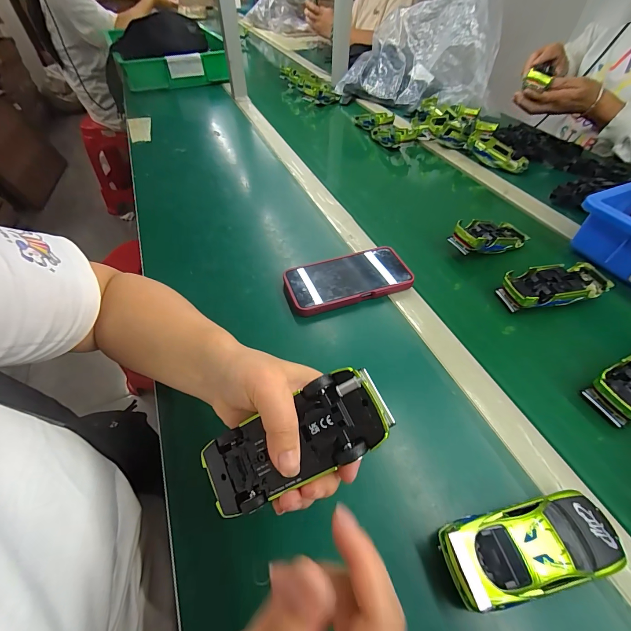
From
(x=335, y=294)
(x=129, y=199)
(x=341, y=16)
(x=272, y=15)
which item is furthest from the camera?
(x=129, y=199)

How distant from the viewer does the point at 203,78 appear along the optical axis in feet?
3.250

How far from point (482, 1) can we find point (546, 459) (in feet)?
3.125

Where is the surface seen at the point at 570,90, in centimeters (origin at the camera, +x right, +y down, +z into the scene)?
(49.1, -43.4, 60.2)

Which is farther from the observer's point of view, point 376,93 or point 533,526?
point 376,93

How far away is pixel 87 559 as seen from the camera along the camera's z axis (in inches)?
8.88

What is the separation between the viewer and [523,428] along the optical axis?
11.97 inches

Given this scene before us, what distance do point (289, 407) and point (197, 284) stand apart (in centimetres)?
29.6

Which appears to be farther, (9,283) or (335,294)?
(335,294)

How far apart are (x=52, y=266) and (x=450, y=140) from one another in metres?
0.764

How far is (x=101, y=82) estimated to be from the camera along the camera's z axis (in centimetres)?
136.3

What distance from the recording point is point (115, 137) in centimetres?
161.4

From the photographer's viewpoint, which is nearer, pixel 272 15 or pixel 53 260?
pixel 53 260

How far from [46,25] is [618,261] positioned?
192.6 cm

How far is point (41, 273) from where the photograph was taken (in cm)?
25.4

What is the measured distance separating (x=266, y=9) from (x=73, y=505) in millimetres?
2137

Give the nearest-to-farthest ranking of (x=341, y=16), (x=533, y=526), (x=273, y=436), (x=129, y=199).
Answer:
1. (x=273, y=436)
2. (x=533, y=526)
3. (x=341, y=16)
4. (x=129, y=199)

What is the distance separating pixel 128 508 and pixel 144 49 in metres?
1.257

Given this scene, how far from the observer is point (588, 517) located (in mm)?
233

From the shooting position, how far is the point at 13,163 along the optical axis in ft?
5.860

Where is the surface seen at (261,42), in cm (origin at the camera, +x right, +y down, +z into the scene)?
(-27.8, -140.4, 160.9)

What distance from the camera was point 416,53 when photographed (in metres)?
0.852

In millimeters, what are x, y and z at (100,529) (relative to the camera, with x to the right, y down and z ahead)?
(-171, 170, 248)
